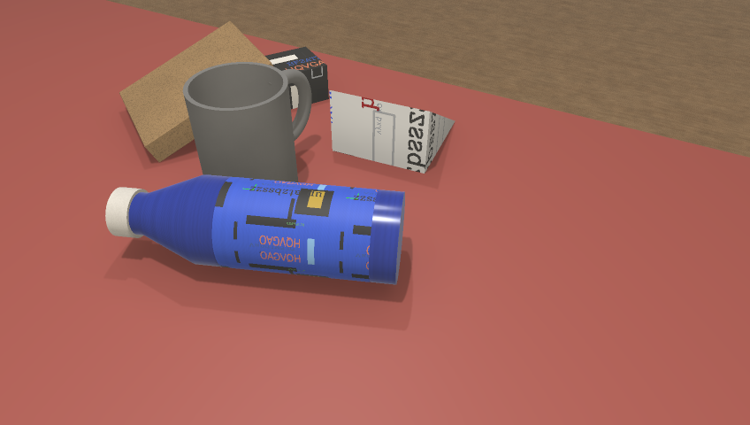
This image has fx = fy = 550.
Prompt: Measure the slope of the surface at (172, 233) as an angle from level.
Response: about 72°

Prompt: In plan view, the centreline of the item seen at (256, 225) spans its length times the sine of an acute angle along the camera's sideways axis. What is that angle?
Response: about 83°

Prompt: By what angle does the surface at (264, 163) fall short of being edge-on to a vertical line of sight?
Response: about 0°

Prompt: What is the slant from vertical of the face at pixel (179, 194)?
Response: about 64°

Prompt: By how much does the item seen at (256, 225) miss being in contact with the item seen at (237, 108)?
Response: about 10 millimetres

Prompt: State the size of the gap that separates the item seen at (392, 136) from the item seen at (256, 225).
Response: about 76 millimetres

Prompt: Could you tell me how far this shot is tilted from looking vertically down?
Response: about 50°

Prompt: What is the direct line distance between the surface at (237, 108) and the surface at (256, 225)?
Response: about 75 millimetres

